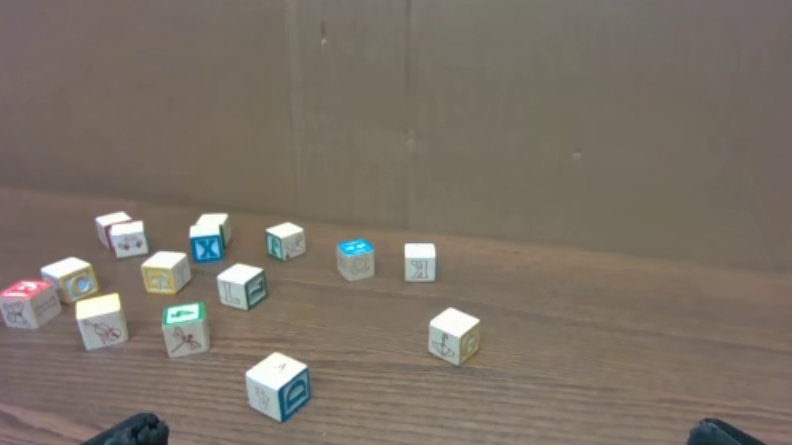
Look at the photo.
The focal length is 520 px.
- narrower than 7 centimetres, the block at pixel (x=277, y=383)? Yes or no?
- yes
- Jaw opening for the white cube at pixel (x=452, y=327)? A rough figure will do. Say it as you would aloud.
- four centimetres
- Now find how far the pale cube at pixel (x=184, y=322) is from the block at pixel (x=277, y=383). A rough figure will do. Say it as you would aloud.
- eleven centimetres
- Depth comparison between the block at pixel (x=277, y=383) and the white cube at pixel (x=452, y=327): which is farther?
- the white cube
